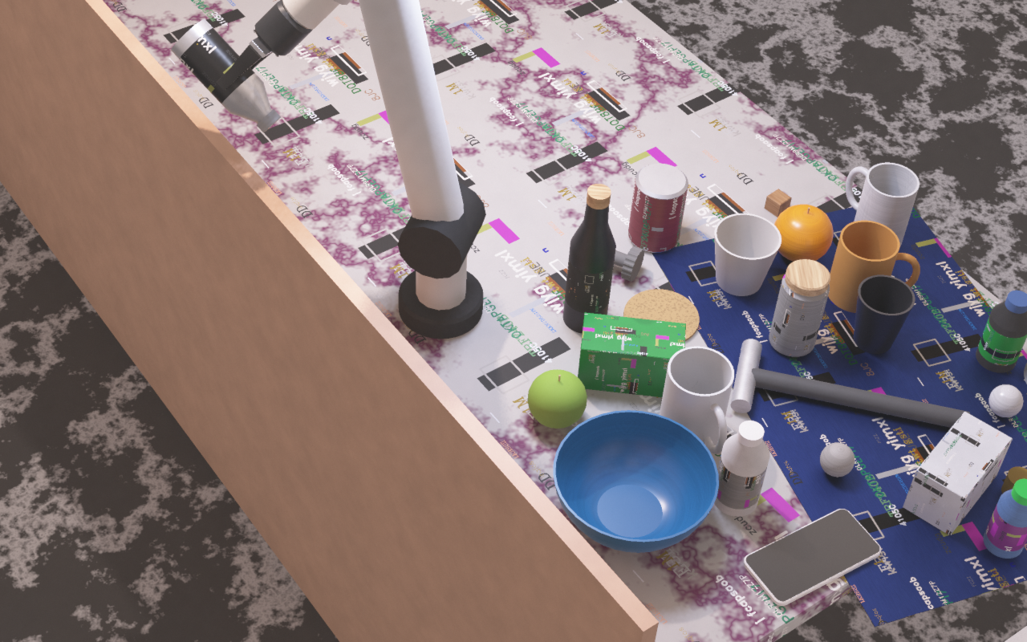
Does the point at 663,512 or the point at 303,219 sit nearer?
the point at 663,512

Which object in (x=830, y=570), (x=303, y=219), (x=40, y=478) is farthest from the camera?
(x=40, y=478)

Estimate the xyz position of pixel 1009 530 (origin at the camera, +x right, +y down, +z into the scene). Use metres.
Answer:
(0.589, 0.248, 1.909)

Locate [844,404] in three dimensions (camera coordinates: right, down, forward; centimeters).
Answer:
(43.1, 10.8, 209.1)

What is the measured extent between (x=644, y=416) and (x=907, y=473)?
0.348 meters

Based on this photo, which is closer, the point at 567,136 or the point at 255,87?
the point at 255,87

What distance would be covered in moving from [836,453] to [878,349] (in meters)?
0.228

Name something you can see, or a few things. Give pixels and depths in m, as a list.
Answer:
- bolt (630, 262): 2.214 m
- bottle (214, 64): 1.985 m

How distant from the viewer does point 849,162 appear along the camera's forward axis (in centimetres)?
340.3

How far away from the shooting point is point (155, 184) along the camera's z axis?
2.358 metres

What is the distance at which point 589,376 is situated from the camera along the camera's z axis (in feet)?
6.842

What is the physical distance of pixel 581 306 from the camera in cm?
213.7

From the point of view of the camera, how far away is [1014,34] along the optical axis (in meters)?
3.747

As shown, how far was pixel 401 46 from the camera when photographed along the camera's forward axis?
1.855m

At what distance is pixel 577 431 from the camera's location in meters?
1.960

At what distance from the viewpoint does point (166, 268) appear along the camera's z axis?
2.490 m

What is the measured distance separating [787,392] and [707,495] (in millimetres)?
241

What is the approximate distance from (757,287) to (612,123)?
40.6 cm
